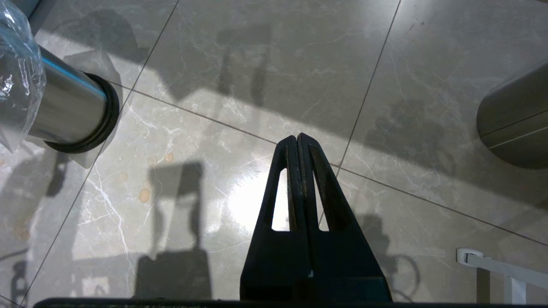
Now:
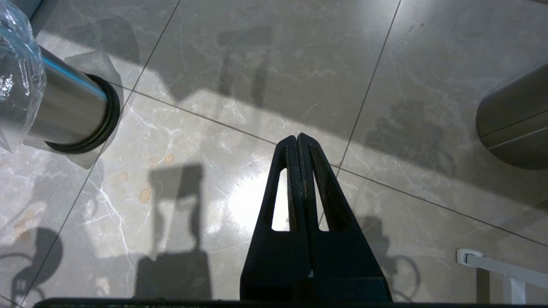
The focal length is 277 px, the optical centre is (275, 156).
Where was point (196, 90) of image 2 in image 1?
[195, 89]
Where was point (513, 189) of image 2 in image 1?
[514, 188]
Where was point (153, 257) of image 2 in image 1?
[153, 257]
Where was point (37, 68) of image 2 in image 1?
[36, 68]
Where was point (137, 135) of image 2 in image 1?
[137, 134]
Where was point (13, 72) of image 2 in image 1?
[13, 71]
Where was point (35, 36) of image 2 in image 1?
[34, 35]
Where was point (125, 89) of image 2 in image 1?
[124, 88]
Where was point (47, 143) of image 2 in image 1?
[46, 142]
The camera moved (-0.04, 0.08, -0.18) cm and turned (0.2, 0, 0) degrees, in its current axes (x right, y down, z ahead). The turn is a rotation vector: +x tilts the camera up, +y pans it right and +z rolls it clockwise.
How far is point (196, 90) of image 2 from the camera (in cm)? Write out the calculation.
Same point in image 1: (195, 89)
Lens distortion: small
Corrected for the turn = (195, 89) rotated by (-0.2, 0, 0) degrees = (195, 90)
Parallax in x = 195 − 196 = -1 px, too small to triangulate
Depth ≈ 73.3 cm
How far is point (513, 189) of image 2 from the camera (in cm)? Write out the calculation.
Same point in image 1: (514, 188)
Lens distortion: small
Corrected for the turn = (514, 188) rotated by (-0.2, 0, 0) degrees = (514, 189)
Parallax in x = 514 − 513 = 1 px, too small to triangulate
Depth ≈ 62.1 cm
